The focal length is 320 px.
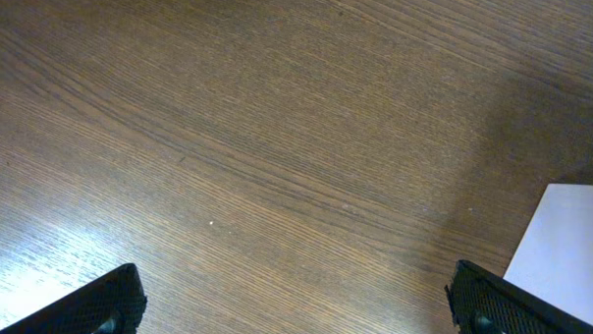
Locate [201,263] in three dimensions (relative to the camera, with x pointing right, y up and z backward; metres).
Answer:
(-0.081, -0.082, -0.272)

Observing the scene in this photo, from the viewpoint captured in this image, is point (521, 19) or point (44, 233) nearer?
point (521, 19)

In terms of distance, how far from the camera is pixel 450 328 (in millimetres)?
254

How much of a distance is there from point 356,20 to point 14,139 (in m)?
0.32

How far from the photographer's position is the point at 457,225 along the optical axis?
10.06 inches

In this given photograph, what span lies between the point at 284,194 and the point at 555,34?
0.26 meters

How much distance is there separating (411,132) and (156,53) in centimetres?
23.0

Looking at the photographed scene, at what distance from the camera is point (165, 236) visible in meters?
0.28

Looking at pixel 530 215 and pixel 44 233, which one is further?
pixel 44 233

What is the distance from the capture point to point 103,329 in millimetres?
79

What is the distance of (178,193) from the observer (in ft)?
0.90

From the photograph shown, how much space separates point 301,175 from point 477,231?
0.15 m

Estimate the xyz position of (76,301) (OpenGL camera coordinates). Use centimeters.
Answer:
(-4.9, -3.0, -7.0)

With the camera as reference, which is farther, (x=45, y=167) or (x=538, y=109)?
(x=45, y=167)

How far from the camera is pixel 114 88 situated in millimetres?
282

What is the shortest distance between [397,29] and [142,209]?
266mm

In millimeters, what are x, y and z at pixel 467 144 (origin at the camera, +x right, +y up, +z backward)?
(139, 18, -257)

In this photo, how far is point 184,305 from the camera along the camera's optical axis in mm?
272

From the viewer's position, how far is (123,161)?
0.917 ft

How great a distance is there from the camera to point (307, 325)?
0.864ft

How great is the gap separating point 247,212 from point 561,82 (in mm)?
277
